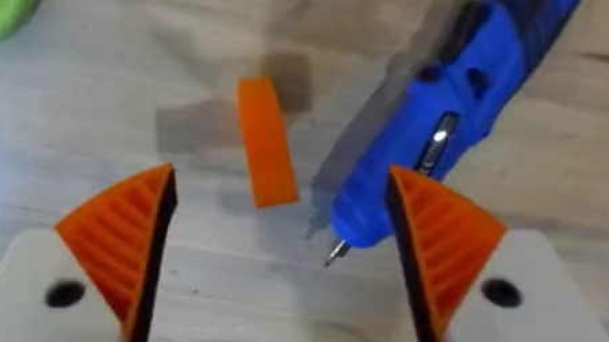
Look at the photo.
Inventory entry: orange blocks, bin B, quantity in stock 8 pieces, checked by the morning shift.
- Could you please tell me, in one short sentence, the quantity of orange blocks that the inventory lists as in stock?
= The inventory lists 8 pieces in stock.
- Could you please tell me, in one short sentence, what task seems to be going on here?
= A gripper seems to be getting ready to pick something up from a wooden surface.
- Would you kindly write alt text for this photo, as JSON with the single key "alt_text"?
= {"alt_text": "An orange block and a blue tool with a thin metal tip on a pale wooden surface, with two orange ribbed parts in the foreground."}
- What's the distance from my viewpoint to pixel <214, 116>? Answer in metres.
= 0.295
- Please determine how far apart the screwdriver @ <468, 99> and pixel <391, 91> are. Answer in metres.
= 0.051
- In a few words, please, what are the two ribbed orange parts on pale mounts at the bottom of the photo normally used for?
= Grasping and holding objects
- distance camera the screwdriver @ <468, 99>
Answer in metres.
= 0.272
